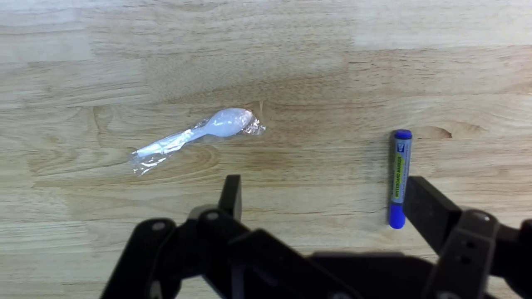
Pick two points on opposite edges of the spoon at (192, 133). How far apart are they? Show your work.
True size ≈ 15.3 cm
Opposite edges: (134, 153), (252, 114)
Apparent size = √((252 - 134)² + (153 - 114)²) = 124 px
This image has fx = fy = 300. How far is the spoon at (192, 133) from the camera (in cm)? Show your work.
Depth = focal length · true size / apparent size = 300 · 15.3 / 124 = 37.0 cm
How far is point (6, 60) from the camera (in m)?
0.339
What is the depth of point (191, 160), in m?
0.376
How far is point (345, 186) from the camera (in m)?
0.386
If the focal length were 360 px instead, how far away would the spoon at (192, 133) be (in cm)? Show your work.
Depth = focal length · true size / apparent size = 360 · 15.3 / 124 = 44.4 cm
